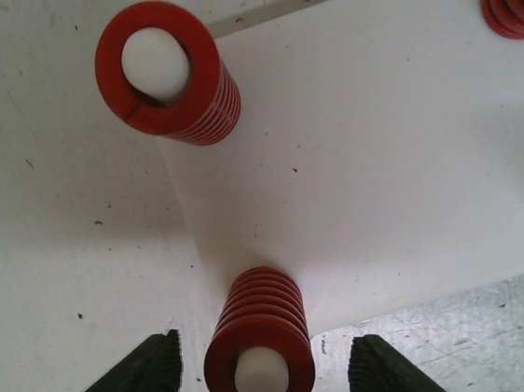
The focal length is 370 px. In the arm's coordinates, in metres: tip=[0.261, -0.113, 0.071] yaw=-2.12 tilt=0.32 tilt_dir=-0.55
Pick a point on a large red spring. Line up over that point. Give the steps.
Large red spring: at (517, 19)
Spot straight below the gripper: (269, 355)
Offset right in the picture ≈ 0.083 m
Offset up in the picture ≈ 0.099 m
Picture right, in the arm's axes = (cos(yaw), sin(yaw)) = (cos(-2.12), sin(-2.12)) = (-0.522, -0.853)
Picture up, in the arm's axes = (-sin(yaw), cos(yaw)) = (0.853, -0.522)
Move = offset right × picture right + offset up × picture up = 0.083 × (-0.522, -0.853) + 0.099 × (0.853, -0.522) = (0.041, -0.122) m
New position = tip + move = (0.261, -0.113) + (0.041, -0.122) = (0.302, -0.235) m
Length of the move = √(0.041² + (-0.122)²) = 0.129 m
Lined up before moving (within 0.02 m)? 0.129 ≥ 0.02, so no
